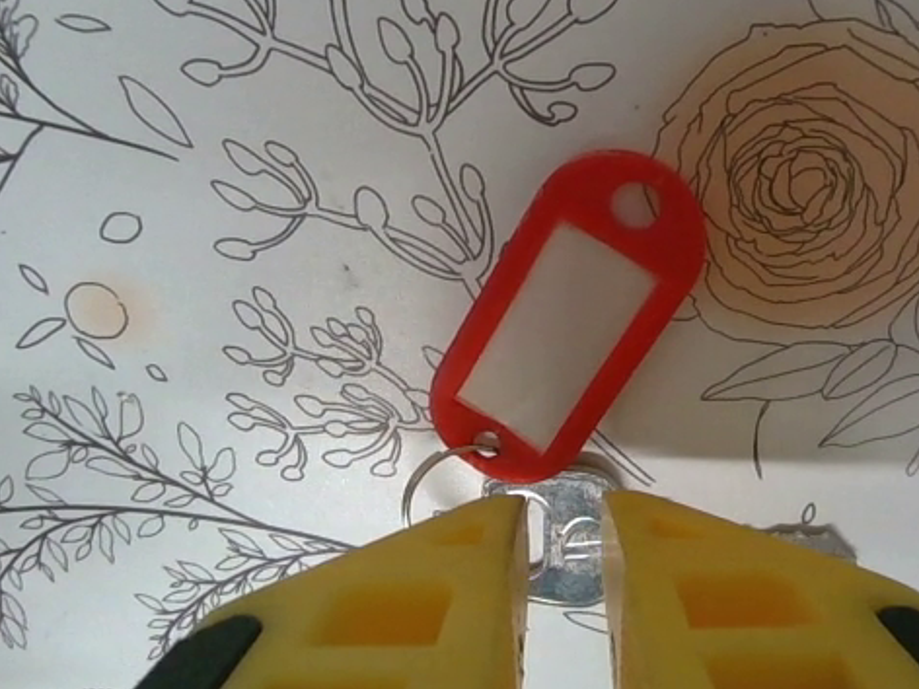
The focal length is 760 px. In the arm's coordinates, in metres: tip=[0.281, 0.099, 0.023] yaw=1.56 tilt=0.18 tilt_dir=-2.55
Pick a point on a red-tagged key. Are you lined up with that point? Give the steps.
Red-tagged key: pixel (555, 545)
Going straight down, the gripper lands at: (573, 473)
Offset right in the picture ≈ -0.003 m
Offset up in the picture ≈ -0.014 m
Picture right, in the arm's axes = (cos(yaw), sin(yaw)) = (cos(1.56), sin(1.56)) = (0.011, 1.000)
Picture up, in the arm's axes = (-sin(yaw), cos(yaw)) = (-1.000, 0.011)
Move = offset right × picture right + offset up × picture up = -0.003 × (0.011, 1.000) + (-0.014) × (-1.000, 0.011) = (0.014, -0.003) m
Target = tip + move = (0.281, 0.099) + (0.014, -0.003) = (0.295, 0.096) m
Distance to move = √(0.014² + (-0.003)²) = 0.014 m
Lined up (within 0.02 m)? 0.014 < 0.02, so yes
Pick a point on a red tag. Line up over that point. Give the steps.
Red tag: pixel (561, 318)
Going straight down, the gripper lands at: (573, 473)
Offset right in the picture ≈ -0.001 m
Offset up in the picture ≈ 0.023 m
Picture right, in the arm's axes = (cos(yaw), sin(yaw)) = (cos(1.56), sin(1.56)) = (0.011, 1.000)
Picture up, in the arm's axes = (-sin(yaw), cos(yaw)) = (-1.000, 0.011)
Move = offset right × picture right + offset up × picture up = -0.001 × (0.011, 1.000) + 0.023 × (-1.000, 0.011) = (-0.023, -0.001) m
Target = tip + move = (0.281, 0.099) + (-0.023, -0.001) = (0.258, 0.098) m
Distance to move = √((-0.023)² + (-0.001)²) = 0.023 m
Lined up before the move (within 0.02 m)? 0.023 ≥ 0.02, so no
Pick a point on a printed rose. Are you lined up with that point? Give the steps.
Printed rose: pixel (814, 189)
Going straight down, the gripper lands at: (573, 473)
Offset right in the picture ≈ 0.030 m
Offset up in the picture ≈ 0.039 m
Picture right, in the arm's axes = (cos(yaw), sin(yaw)) = (cos(1.56), sin(1.56)) = (0.011, 1.000)
Picture up, in the arm's axes = (-sin(yaw), cos(yaw)) = (-1.000, 0.011)
Move = offset right × picture right + offset up × picture up = 0.030 × (0.011, 1.000) + 0.039 × (-1.000, 0.011) = (-0.039, 0.030) m
Target = tip + move = (0.281, 0.099) + (-0.039, 0.030) = (0.242, 0.129) m
Distance to move = √((-0.039)² + 0.030²) = 0.049 m
Lined up (within 0.02 m)? 0.049 ≥ 0.02, so no
